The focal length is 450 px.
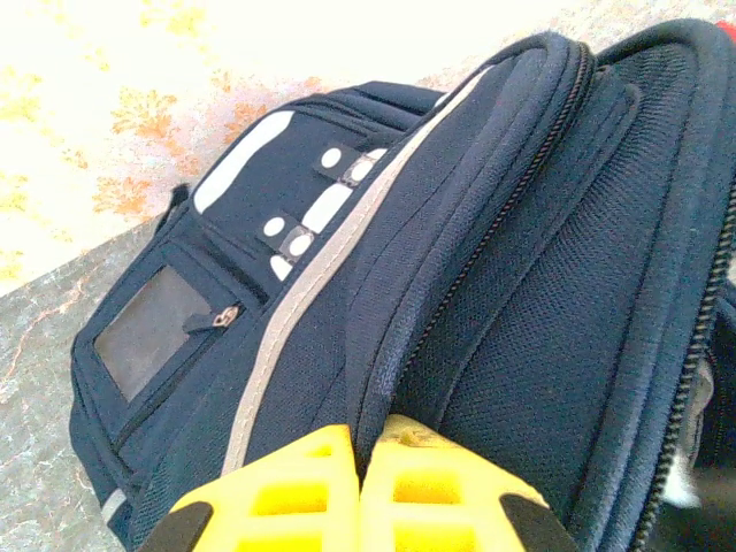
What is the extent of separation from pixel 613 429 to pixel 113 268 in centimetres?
46.8

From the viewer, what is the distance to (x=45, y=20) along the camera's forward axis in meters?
0.30

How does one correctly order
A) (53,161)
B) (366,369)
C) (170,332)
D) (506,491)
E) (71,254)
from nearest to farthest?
1. (506,491)
2. (366,369)
3. (170,332)
4. (53,161)
5. (71,254)

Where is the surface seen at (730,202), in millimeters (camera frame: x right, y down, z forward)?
(72, -14, 87)

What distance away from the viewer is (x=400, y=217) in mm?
110

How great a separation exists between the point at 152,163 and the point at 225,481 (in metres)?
0.42

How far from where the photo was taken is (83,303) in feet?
1.43

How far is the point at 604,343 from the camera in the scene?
87 mm

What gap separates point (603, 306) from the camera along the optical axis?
89 millimetres

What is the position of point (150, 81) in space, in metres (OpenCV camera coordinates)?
(-0.171, -0.158, 0.361)

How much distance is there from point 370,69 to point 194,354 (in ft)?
1.04

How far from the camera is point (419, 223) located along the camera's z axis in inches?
4.00

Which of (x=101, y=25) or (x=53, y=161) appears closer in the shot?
(x=101, y=25)

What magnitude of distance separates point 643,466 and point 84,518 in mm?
402

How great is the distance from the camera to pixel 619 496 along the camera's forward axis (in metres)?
0.08

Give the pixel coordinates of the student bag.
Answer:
(288,288)

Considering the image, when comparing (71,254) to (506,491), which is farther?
(71,254)

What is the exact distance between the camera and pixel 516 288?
97 millimetres
